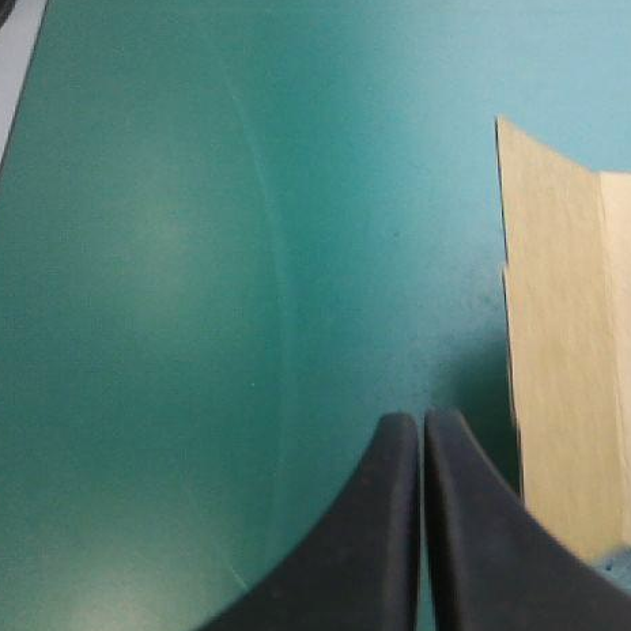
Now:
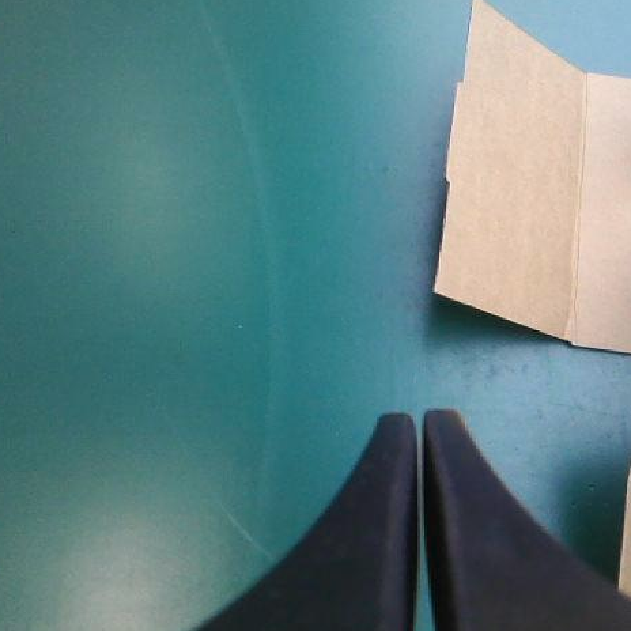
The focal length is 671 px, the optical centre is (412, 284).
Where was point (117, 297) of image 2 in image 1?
[137, 352]
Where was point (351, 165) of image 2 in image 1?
[364, 230]
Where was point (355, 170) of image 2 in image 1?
[367, 235]
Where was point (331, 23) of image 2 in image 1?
[348, 99]
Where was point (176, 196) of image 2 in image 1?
[197, 257]
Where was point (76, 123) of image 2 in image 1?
[107, 187]
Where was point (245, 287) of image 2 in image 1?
[260, 345]
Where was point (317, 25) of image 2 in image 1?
[335, 100]
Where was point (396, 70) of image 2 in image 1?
[408, 142]
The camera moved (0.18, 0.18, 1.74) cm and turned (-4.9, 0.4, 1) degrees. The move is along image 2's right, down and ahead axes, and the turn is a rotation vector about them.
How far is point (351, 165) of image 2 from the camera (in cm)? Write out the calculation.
Match in image 1: (364, 230)
Lens distortion: small
Corrected for the turn = (364, 230) rotated by (4.9, -0.4, -1) degrees = (357, 173)
Disparity in y = 173 − 165 = 8 px, too small to triangulate
Depth ≈ 40.7 cm
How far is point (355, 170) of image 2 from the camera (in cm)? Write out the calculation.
Match in image 1: (367, 235)
Lens distortion: small
Corrected for the turn = (367, 235) rotated by (4.9, -0.4, -1) degrees = (360, 178)
Disparity in y = 178 − 170 = 8 px, too small to triangulate
Depth ≈ 40.6 cm
